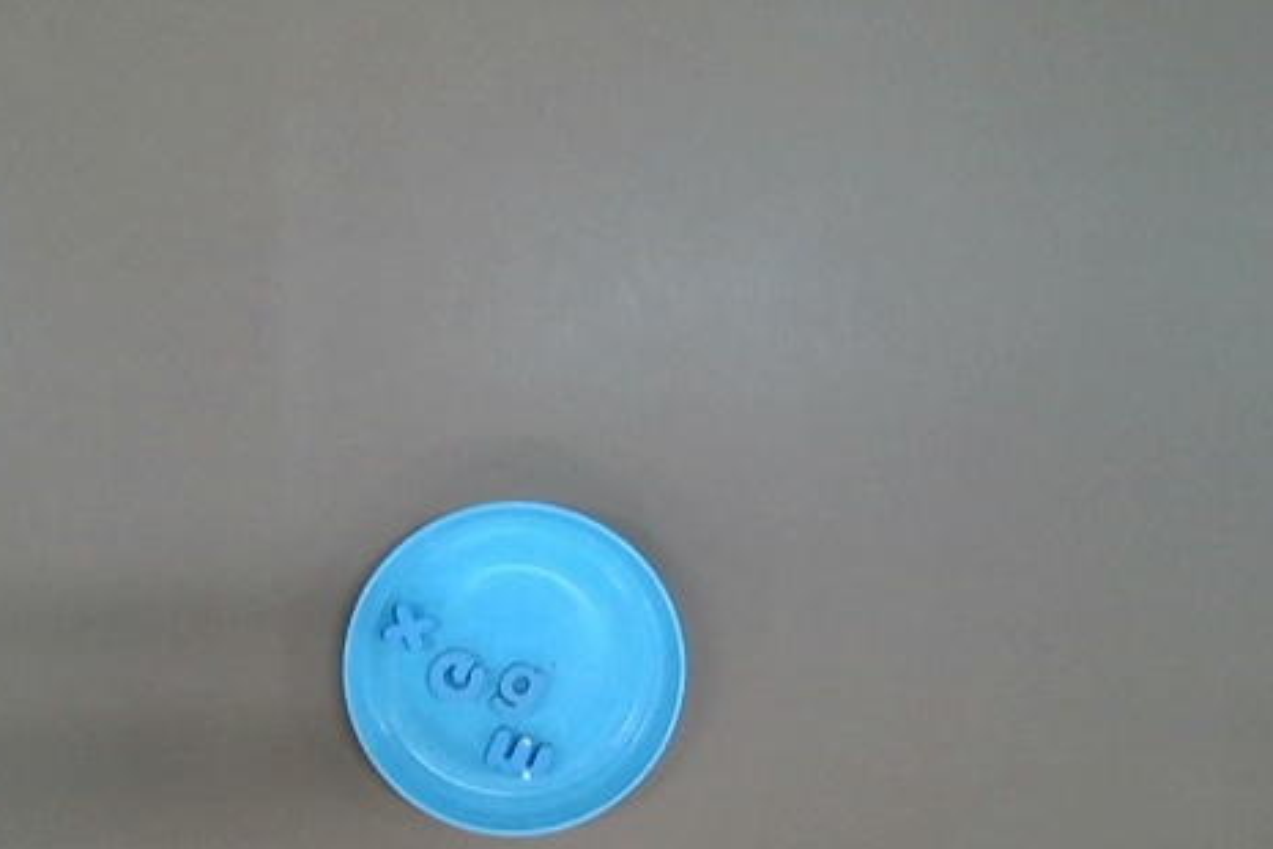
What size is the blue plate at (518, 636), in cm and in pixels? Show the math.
Physical size ≈ 19.8 cm
Edge pixels: (343, 669), (685, 669)
Size in the image = 685 - 343 = 342 px
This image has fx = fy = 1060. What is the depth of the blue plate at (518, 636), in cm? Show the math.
Distance = focal length × physical size / size in the image = 1060 × 19.8 / 342 = 61.4 cm
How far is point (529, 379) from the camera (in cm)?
61.4
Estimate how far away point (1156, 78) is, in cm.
59.1
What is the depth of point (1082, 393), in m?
0.616
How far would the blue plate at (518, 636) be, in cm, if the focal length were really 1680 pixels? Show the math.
Distance = focal length × physical size / size in the image = 1680 × 19.8 / 342 = 97.3 cm
